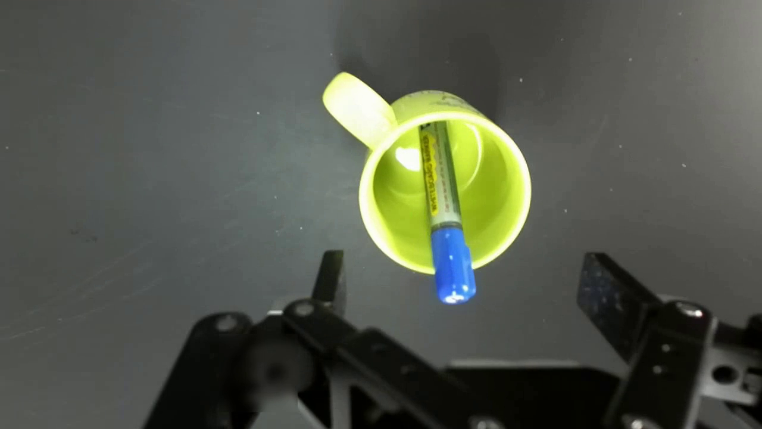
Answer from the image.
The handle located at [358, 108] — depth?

Around 23.0 centimeters

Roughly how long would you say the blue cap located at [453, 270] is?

Around 4.0 centimeters

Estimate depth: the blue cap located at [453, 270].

Around 22.0 centimeters

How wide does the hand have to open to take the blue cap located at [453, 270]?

Around 1.9 centimeters

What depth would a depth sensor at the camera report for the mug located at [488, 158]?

Around 28.3 centimeters

